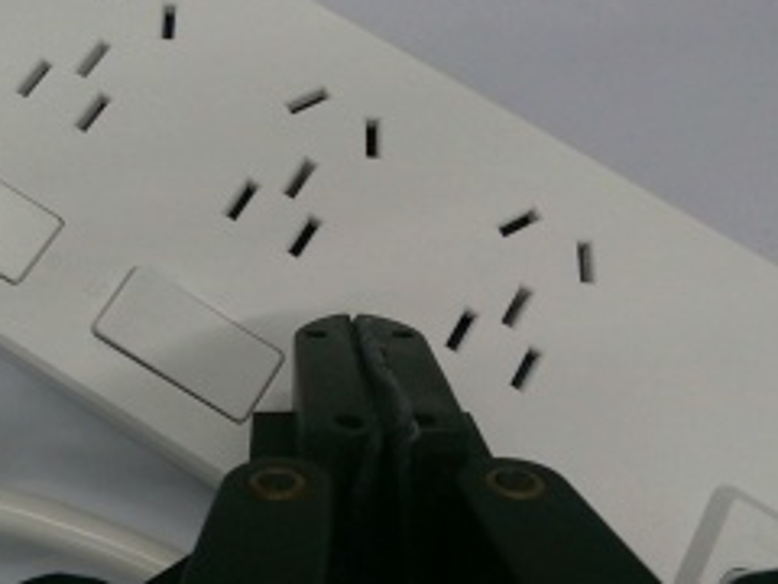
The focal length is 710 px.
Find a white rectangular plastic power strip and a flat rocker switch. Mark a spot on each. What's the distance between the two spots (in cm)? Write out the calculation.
White rectangular plastic power strip: pixel (332, 193), depth: about 12.3 cm
Flat rocker switch: pixel (192, 342), depth: about 11.5 cm
Difference across the image: about 3.5 cm
Depth difference = 12.3 - 11.5 = 0.8 cm
Straight-line distance = sqrt(difference across the image^2 + depth difference^2) = sqrt(3.5^2 + 0.8^2) = 3.6 cm
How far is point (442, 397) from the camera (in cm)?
8.4
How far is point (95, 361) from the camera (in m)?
0.114
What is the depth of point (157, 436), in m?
0.112
